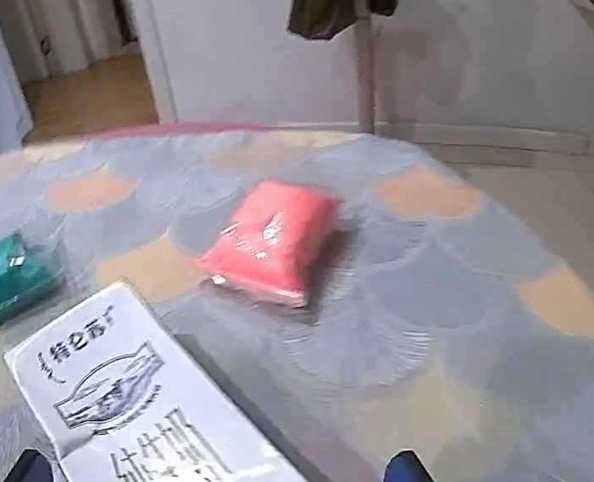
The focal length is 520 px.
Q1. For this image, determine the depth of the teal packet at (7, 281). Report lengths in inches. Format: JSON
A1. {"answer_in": 8.6}

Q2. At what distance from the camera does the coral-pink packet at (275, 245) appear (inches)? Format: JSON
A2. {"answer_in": 8.7}

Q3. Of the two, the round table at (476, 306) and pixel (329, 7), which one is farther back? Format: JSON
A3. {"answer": "pixel (329, 7)"}

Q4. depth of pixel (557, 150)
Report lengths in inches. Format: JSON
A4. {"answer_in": 69.5}

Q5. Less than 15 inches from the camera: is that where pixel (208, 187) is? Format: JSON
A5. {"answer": true}

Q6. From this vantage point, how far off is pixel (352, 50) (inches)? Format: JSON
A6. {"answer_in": 63.7}

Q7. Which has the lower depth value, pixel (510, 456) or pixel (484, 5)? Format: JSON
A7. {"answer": "pixel (510, 456)"}

